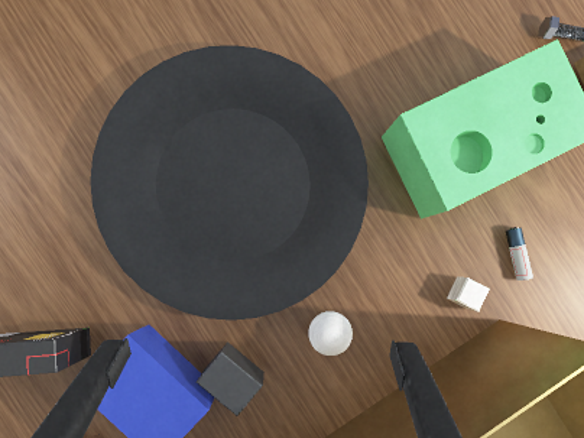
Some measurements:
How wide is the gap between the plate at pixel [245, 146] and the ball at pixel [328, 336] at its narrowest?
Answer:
About 1.9cm
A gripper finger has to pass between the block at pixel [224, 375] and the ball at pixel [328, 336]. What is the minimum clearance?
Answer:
About 5.2cm
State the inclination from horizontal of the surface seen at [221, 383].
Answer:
About 0 degrees
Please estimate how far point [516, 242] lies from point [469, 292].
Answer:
About 7.1cm
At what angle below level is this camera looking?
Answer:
About 83 degrees
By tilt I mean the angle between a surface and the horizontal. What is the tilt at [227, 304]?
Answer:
About 14 degrees
